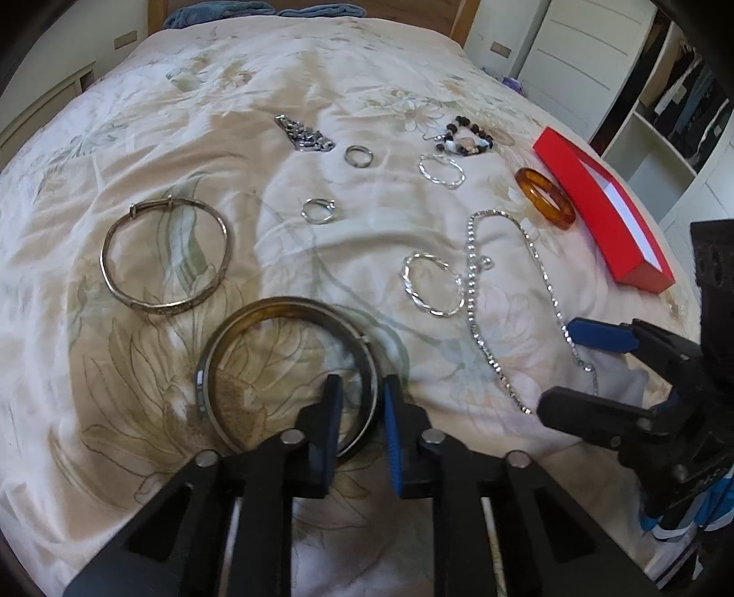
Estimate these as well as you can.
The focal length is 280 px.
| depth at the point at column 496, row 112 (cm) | 34.2 |
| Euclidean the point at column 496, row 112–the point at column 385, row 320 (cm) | 44.7 |
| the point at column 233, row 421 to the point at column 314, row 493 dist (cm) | 4.7 |
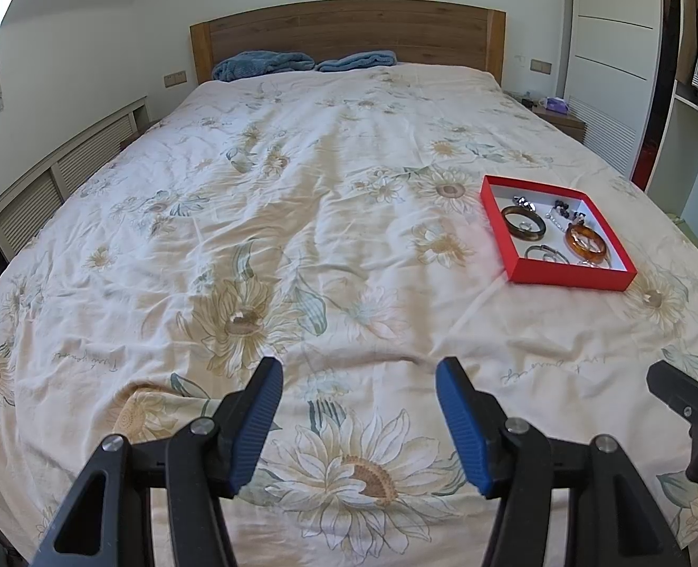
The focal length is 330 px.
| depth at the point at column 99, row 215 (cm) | 55.2 |
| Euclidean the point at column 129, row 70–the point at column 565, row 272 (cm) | 238.6 |
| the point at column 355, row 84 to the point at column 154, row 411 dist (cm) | 131.7 |
